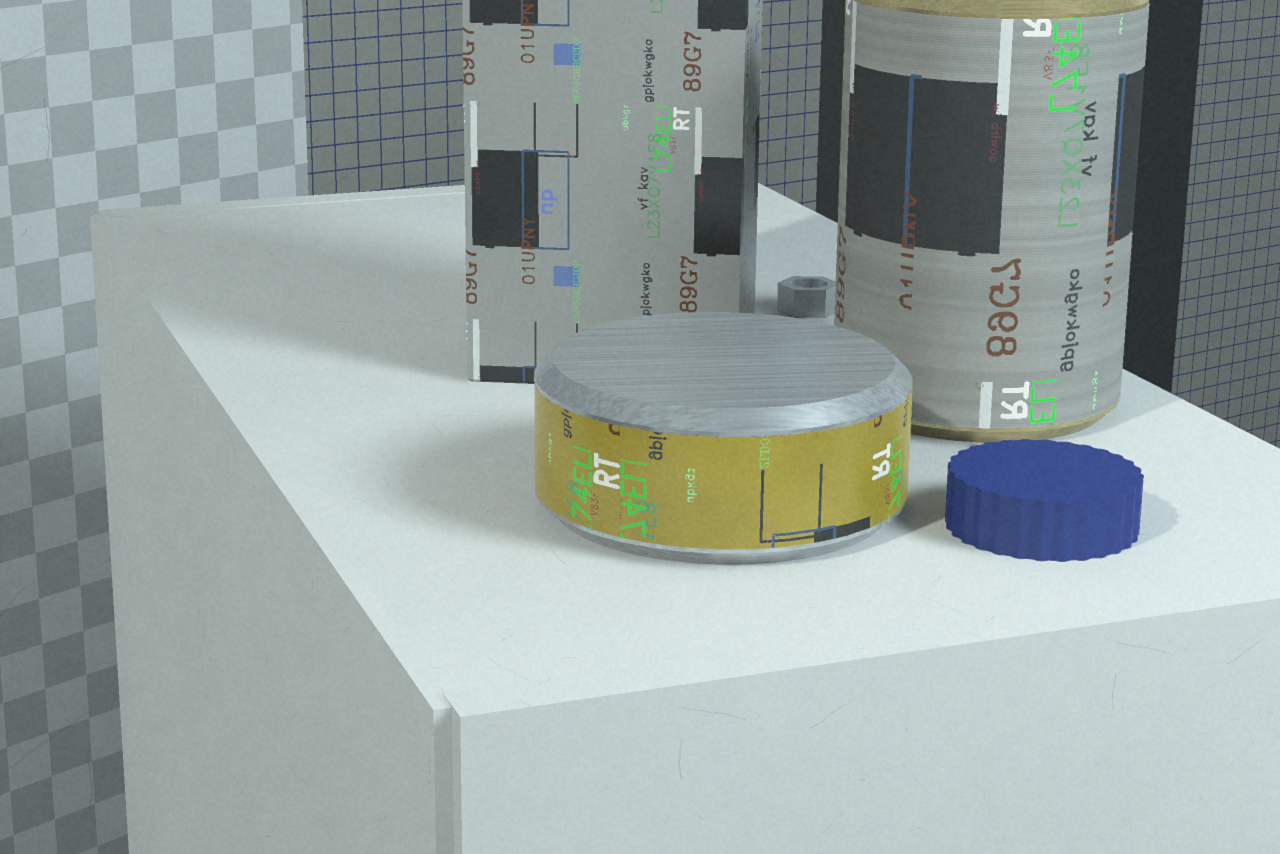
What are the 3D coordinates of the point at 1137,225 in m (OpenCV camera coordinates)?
(0.370, -0.150, 1.796)

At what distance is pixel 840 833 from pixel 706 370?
0.362 feet

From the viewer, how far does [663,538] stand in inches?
20.20

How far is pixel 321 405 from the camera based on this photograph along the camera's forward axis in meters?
0.622

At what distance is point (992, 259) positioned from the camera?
58.0cm

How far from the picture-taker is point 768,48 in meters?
3.456

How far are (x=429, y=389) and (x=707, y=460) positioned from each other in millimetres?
149

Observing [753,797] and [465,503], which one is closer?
[753,797]

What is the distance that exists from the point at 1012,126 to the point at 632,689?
18.9cm

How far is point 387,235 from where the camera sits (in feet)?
2.629

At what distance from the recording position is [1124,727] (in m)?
0.496

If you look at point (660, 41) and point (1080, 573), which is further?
point (660, 41)

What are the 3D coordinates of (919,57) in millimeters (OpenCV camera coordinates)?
(66, -87, 572)

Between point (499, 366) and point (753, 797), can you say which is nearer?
point (753, 797)

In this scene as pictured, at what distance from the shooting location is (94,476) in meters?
1.072

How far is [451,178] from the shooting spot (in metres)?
3.212

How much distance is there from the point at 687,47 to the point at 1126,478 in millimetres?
163
